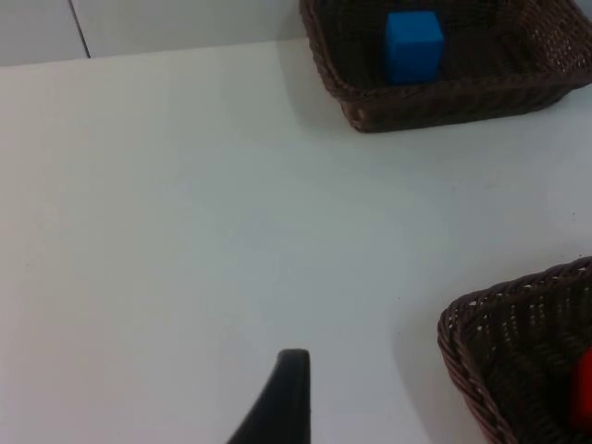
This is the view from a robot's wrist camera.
the point at [442, 387] camera range = 17 inches
the point at [110, 119] observed depth = 24 inches
the point at [319, 429] depth value = 16 inches
farther from viewpoint the point at [336, 414] vs the point at [339, 169] = the point at [339, 169]
the point at [339, 169] ↔ the point at [36, 74] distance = 14 inches
